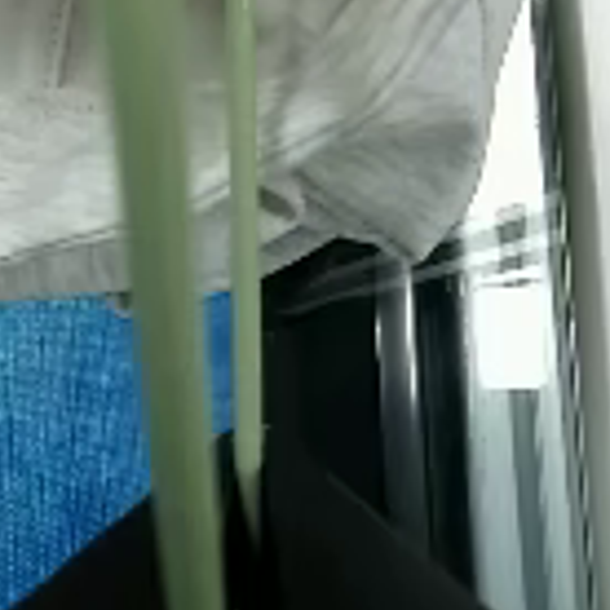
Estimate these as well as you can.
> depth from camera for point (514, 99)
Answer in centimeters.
32.4 centimeters
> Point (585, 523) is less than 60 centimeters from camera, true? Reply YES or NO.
YES
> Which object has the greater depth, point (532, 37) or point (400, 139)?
point (532, 37)
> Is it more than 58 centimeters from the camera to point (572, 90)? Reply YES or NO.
NO
